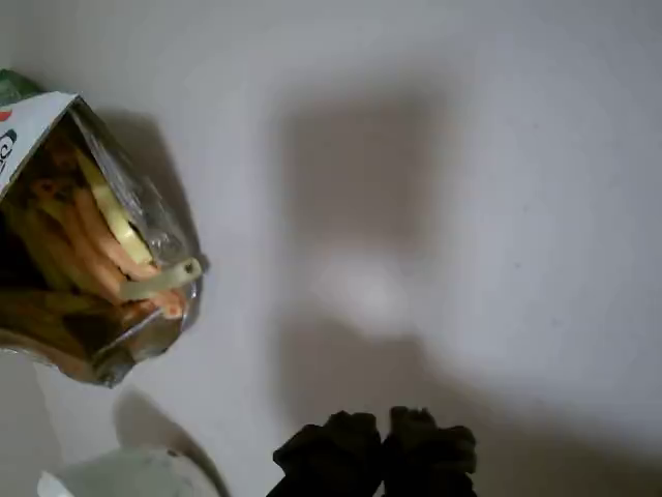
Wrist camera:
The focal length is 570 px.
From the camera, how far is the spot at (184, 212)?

That's 19.4 centimetres.

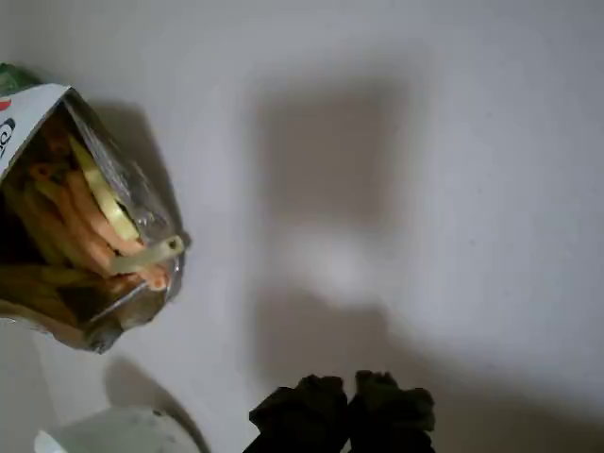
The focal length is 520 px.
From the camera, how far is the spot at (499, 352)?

That's 13.6 centimetres.

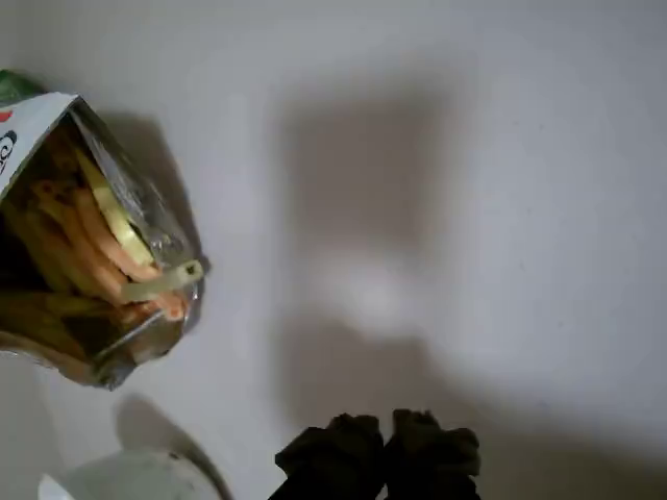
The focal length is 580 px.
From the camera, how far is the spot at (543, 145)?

That's 11.8 centimetres.

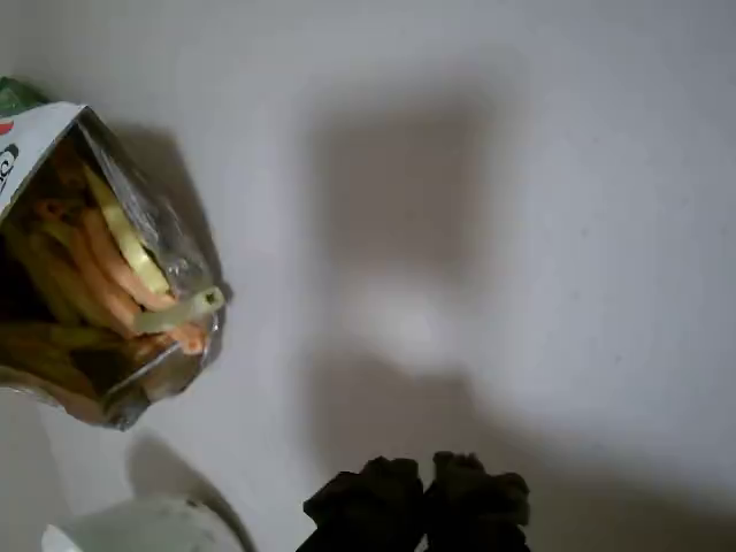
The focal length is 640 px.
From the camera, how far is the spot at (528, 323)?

That's 13.9 centimetres.

